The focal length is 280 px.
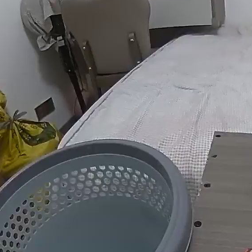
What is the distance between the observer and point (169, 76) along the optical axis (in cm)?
90.6

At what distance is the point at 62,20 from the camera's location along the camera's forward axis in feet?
4.59

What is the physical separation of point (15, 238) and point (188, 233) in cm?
25.4

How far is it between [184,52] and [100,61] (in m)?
0.49

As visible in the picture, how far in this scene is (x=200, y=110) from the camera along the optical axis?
2.148 ft

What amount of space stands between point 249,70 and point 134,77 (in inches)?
15.48

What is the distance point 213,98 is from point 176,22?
2.898 ft

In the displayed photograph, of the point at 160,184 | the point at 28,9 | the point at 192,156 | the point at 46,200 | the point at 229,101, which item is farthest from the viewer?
the point at 28,9

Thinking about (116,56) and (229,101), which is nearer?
(229,101)

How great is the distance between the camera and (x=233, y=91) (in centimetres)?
72.1

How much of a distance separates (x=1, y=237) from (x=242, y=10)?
70.48 inches

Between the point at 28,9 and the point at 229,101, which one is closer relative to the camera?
the point at 229,101

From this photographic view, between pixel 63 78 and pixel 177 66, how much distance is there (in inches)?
42.00

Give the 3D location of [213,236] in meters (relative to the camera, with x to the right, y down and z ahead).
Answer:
(0.081, 0.103, 0.232)

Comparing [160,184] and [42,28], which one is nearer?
[160,184]

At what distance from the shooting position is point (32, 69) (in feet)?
5.29

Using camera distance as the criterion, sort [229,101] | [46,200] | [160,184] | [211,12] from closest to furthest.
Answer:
[160,184]
[46,200]
[229,101]
[211,12]

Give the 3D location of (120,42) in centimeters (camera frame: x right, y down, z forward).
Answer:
(-4.3, -42.2, 133.6)

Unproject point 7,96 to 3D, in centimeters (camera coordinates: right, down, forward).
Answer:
(-67.2, -20.2, 145.6)

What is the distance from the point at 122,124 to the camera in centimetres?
67.3

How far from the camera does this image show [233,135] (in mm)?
369

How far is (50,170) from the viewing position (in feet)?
1.25

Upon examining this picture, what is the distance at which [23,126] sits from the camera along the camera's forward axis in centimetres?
131.5
